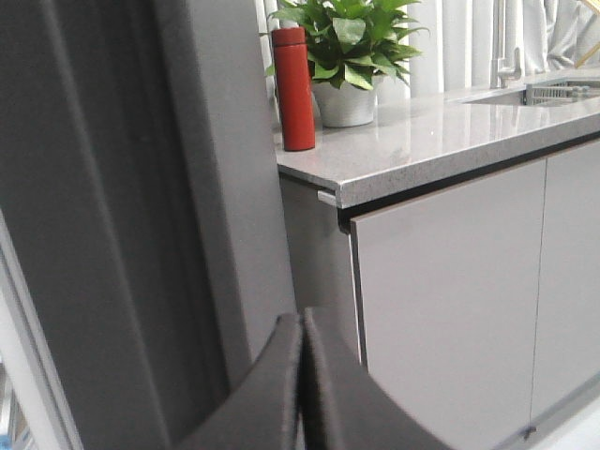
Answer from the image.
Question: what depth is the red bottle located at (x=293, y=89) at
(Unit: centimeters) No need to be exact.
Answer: Somewhere near 96 centimeters.

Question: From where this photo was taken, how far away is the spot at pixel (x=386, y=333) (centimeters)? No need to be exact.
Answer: Roughly 91 centimeters from the viewpoint.

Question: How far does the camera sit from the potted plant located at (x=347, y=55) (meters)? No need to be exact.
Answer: Roughly 1.11 meters.

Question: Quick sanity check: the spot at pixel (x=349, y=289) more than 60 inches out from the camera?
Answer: nope

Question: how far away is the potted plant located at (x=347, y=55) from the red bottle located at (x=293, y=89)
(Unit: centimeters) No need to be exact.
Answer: About 23 centimeters, straight-line.

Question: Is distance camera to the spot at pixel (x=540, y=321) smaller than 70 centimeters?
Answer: nope

